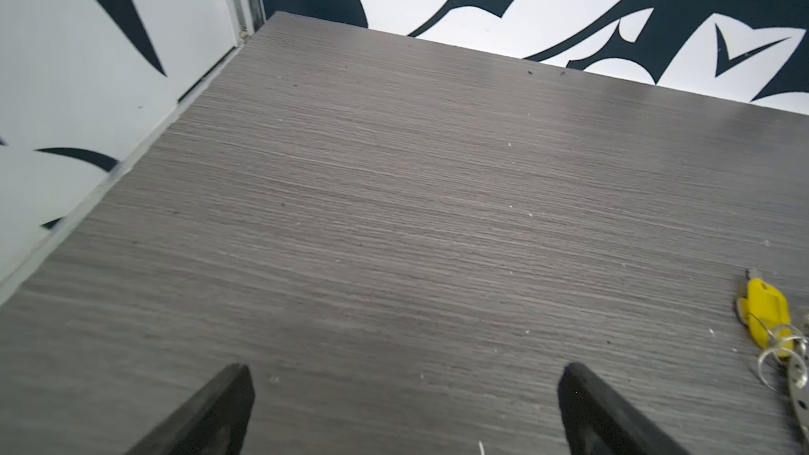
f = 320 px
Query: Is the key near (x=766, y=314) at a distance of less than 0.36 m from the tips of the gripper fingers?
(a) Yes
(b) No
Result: a
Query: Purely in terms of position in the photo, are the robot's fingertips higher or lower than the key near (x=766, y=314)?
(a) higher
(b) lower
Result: b
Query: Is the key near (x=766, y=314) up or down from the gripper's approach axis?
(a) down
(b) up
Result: a
